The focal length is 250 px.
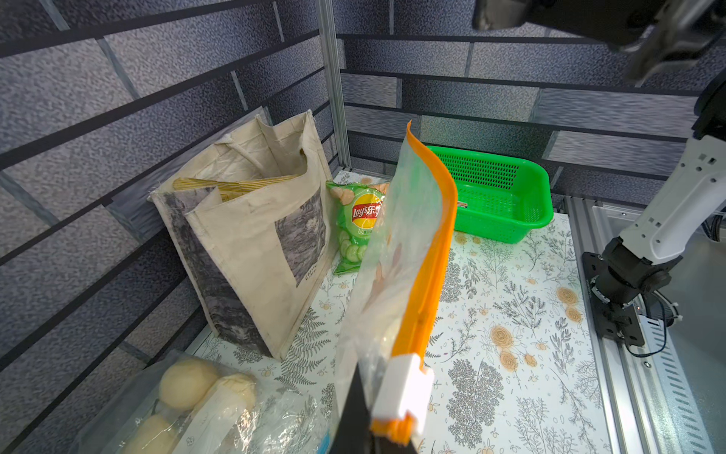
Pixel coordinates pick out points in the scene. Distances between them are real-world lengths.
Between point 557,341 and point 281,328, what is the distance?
51.5cm

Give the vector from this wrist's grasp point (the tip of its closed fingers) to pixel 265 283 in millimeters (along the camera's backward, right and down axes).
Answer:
(-324, -166, 38)

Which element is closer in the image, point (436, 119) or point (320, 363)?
point (320, 363)

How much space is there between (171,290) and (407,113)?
0.724 meters

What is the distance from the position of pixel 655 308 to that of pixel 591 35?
25.17 inches

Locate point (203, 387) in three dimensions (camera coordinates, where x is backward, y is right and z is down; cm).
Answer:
(-41.0, -26.3, 24.5)

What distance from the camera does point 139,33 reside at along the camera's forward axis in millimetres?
364

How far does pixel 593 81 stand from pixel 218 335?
0.957 metres

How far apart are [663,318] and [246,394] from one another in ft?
2.499

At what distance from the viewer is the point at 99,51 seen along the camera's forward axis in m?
0.331

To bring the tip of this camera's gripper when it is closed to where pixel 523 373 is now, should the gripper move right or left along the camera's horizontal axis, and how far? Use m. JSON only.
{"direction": "right", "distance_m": 0.272}

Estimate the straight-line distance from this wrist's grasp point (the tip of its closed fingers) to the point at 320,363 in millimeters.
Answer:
433

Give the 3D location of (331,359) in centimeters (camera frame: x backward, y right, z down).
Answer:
(-48.0, -6.7, 23.6)

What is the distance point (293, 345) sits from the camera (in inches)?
19.71

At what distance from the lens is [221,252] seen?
13.69 inches

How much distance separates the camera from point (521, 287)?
1.828 ft

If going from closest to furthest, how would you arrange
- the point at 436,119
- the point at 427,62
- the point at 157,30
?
the point at 157,30, the point at 427,62, the point at 436,119

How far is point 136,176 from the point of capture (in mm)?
395

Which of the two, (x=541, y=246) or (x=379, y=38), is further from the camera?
(x=379, y=38)

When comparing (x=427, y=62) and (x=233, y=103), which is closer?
(x=233, y=103)

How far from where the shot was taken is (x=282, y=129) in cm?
49.9

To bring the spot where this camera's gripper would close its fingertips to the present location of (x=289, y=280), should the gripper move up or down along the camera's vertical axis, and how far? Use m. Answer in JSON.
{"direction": "down", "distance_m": 0.043}

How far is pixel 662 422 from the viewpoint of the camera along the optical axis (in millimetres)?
388

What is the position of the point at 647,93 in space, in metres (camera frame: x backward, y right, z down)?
(-0.548, 0.605, -0.267)

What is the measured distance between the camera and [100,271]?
375mm

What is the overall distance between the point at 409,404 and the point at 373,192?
1.737ft

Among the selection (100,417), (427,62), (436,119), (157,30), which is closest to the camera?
(157,30)
